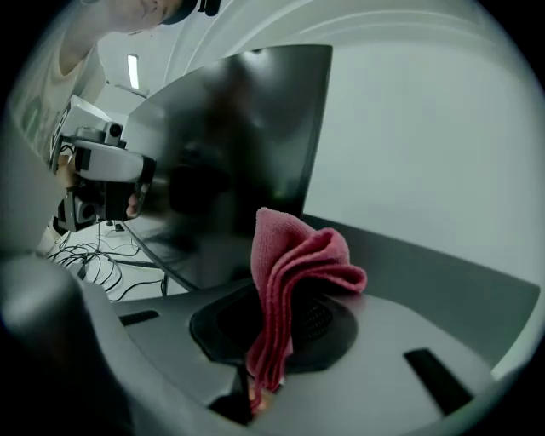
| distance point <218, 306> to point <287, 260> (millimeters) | 54 |
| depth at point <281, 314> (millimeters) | 79 |
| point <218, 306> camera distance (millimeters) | 58 |
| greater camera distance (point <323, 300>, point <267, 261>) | point <267, 261> |
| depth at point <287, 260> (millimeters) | 91 |
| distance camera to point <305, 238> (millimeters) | 96 |
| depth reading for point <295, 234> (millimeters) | 95 |
